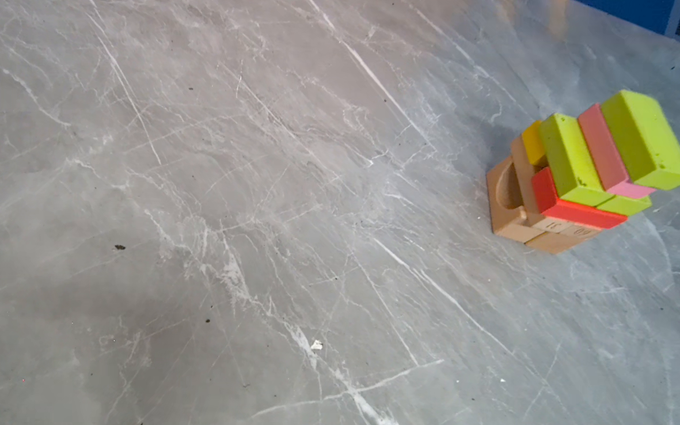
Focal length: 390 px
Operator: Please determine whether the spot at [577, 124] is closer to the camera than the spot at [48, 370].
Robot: no
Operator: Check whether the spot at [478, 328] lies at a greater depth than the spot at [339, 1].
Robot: no
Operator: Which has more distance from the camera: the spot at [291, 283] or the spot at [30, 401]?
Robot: the spot at [291, 283]
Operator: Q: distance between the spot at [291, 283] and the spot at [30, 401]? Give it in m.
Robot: 0.161 metres
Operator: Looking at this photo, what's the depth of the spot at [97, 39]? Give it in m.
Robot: 0.282 metres
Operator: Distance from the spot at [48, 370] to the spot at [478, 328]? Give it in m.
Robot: 0.282 metres
